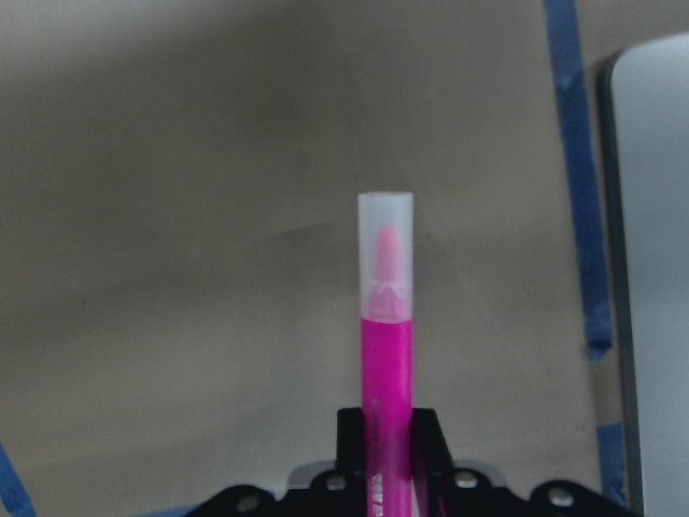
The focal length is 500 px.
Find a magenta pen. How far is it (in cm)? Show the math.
Pixel: (385, 212)
Edges: (362, 354), (411, 354)
Apparent size = 411 - 362 = 49 px
Real size ≈ 1.4 cm
Depth = focal length × real size / apparent size = 500 × 1.4 / 49 = 14.3 cm
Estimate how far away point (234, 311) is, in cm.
18.8
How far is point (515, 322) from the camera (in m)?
0.20
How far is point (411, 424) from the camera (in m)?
0.14
